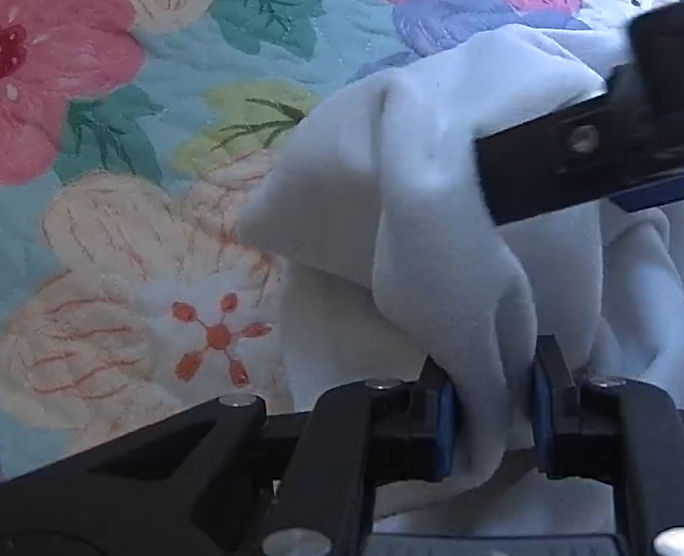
Seen from the camera, of the spot at (97, 422) and the spot at (161, 257) the further one is the spot at (161, 257).
The spot at (252, 300) is at a depth of 24.3 cm.
From the lens, the spot at (665, 425) is about 8.1 cm away.
Looking at the spot at (241, 469) and the spot at (518, 174), the camera sits closer to the spot at (241, 469).
The estimated depth of the spot at (634, 294) from the camera is 16.3 cm.
The direct distance between the spot at (252, 300) and the spot at (634, 294) works out to 13.5 cm.
